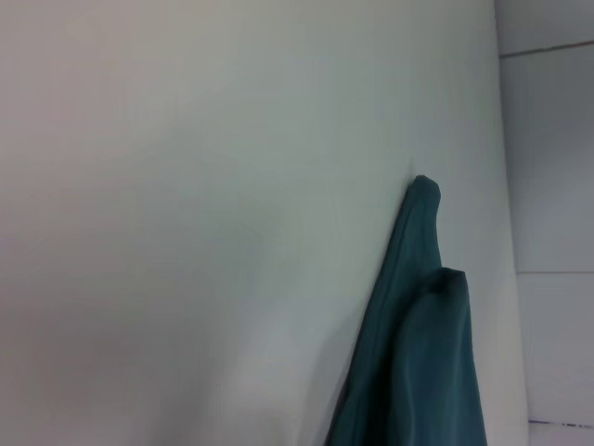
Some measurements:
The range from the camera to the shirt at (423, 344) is 0.27m.
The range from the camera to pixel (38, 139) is 0.10m.
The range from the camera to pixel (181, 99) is 0.14m.
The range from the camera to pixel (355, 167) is 0.26m.
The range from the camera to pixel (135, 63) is 0.13m.
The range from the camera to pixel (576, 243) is 0.95m.
